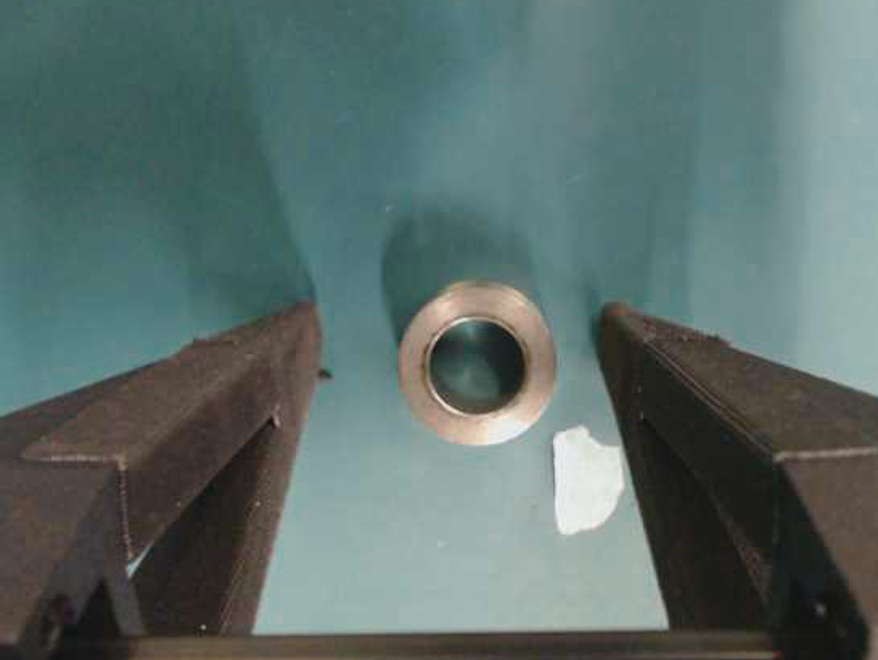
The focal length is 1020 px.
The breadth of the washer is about 0.02 meters.
